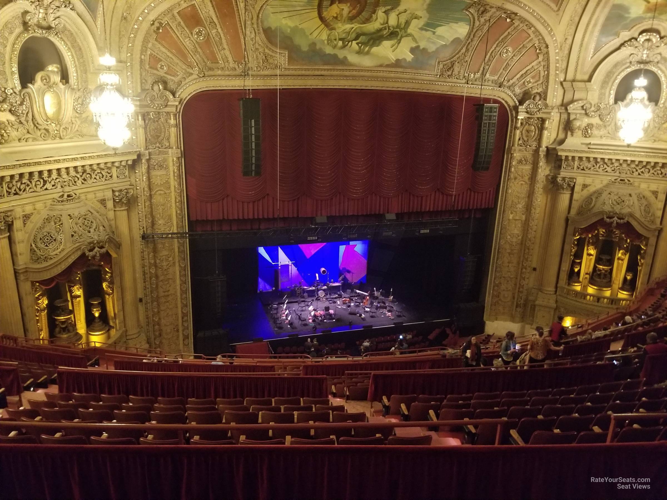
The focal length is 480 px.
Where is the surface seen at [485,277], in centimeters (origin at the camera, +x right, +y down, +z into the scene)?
(523, 93, 1638)

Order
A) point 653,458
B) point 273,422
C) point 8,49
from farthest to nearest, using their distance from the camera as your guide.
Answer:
point 8,49 → point 273,422 → point 653,458

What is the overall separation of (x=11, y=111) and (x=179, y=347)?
23.6ft

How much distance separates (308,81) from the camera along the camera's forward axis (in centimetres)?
1303

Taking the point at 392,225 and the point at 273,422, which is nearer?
the point at 273,422

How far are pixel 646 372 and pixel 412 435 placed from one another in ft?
13.5

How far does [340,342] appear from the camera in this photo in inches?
602

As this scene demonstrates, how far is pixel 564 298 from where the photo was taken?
1509cm

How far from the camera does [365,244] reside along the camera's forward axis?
17.6m

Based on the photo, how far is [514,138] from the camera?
1491 cm

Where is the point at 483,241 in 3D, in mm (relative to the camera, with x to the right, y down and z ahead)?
(5178, -284, 16453)

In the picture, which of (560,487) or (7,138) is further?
(7,138)

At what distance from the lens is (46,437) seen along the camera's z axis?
4488mm

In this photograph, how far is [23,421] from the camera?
4.41 meters

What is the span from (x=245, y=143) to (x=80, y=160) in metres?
3.81

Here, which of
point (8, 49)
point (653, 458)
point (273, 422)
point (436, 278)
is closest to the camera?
point (653, 458)

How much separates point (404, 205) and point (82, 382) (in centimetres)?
1048

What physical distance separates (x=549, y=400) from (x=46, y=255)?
983 centimetres

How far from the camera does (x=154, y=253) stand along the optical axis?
1257cm

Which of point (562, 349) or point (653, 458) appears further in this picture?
point (562, 349)

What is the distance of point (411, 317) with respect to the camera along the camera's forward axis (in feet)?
53.6

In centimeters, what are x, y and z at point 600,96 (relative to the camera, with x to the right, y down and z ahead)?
(777, -447, 1384)

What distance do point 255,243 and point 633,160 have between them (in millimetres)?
11042
